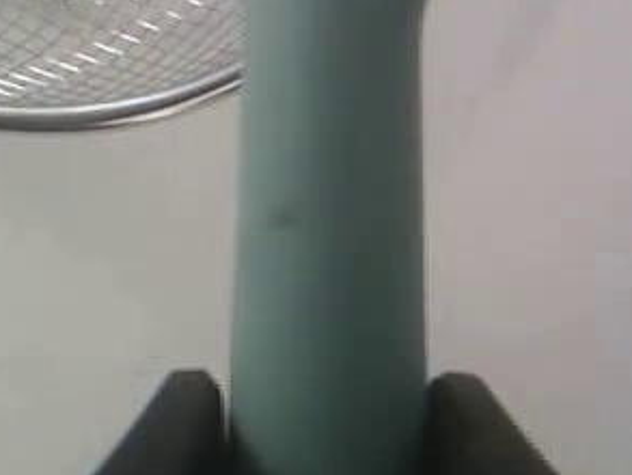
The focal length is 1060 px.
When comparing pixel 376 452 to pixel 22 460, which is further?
pixel 22 460

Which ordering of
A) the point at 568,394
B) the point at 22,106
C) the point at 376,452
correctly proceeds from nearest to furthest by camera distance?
the point at 376,452 < the point at 22,106 < the point at 568,394

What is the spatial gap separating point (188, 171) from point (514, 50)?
0.096 meters

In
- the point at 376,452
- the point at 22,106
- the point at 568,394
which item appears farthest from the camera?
the point at 568,394

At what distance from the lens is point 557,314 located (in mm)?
290

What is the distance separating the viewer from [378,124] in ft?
0.341

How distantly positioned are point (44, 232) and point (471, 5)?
0.134 meters

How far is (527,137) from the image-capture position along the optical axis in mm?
292

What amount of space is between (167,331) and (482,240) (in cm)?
9.0

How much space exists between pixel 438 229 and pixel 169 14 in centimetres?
9.5

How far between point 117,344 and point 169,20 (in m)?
0.090

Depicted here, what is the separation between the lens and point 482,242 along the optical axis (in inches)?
11.47

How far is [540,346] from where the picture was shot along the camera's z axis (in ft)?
0.951

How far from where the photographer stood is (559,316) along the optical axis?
0.290 meters

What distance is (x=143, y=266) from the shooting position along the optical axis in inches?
11.54

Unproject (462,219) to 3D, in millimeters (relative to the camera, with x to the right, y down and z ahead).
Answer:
(40, -5, 292)

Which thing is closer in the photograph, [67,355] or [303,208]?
[303,208]

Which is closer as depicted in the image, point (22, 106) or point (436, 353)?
point (22, 106)

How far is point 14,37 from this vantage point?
0.958 ft

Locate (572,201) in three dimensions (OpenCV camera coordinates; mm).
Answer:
(70, -10, 291)

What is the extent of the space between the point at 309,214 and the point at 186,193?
19.4 cm

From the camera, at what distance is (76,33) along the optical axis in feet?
0.956

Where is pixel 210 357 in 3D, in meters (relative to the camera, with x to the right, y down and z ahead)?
(-0.029, 0.032, 0.292)
